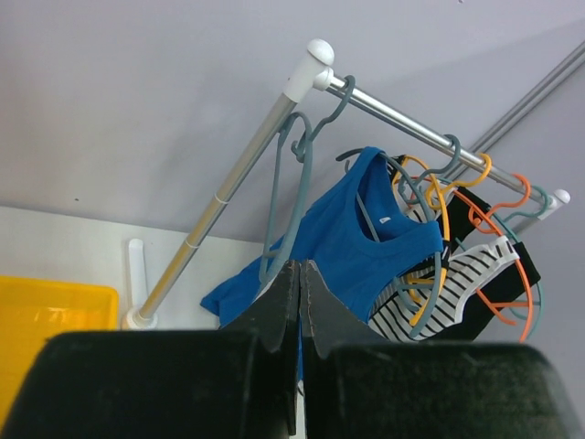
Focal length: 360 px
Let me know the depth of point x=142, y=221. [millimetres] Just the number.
808
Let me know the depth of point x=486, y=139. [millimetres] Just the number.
920
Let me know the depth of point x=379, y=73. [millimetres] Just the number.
697
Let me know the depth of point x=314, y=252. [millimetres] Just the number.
696
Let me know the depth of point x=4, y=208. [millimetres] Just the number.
660
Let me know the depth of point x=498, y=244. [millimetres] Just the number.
601
